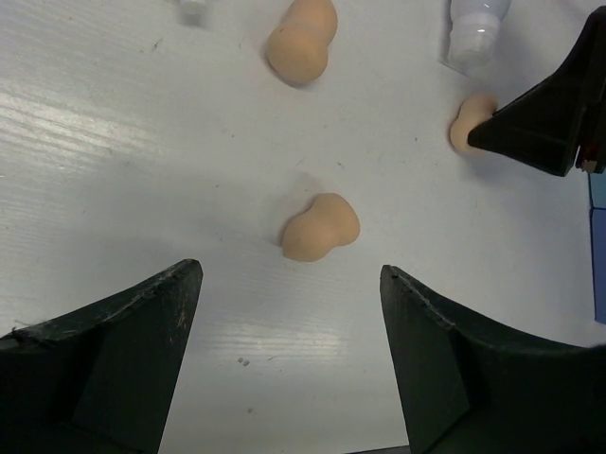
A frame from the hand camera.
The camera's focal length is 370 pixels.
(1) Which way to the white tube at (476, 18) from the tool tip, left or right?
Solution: right
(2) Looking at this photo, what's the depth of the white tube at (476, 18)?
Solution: ~0.279 meters
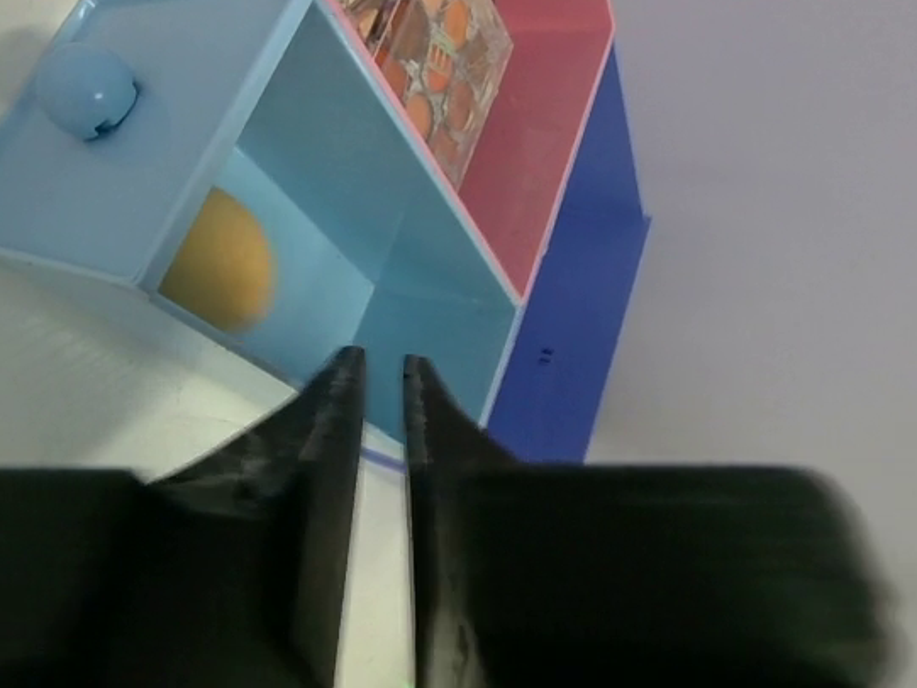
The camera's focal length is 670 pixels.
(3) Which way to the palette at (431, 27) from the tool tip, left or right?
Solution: right
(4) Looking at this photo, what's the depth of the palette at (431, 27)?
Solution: ~0.220 meters
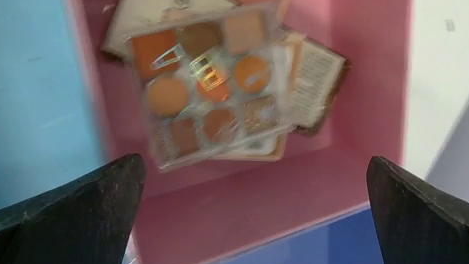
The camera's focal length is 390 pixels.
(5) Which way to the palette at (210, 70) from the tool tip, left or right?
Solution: left
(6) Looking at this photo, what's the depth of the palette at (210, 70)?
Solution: ~0.176 meters
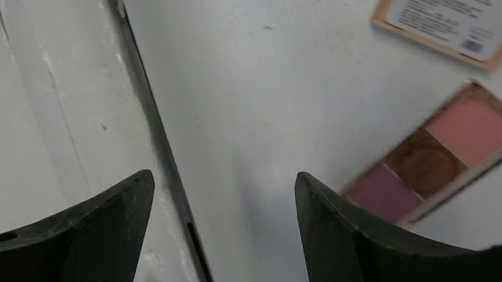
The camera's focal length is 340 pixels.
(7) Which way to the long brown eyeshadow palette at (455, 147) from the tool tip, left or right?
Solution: right
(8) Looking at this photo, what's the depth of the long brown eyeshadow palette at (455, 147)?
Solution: ~0.193 meters
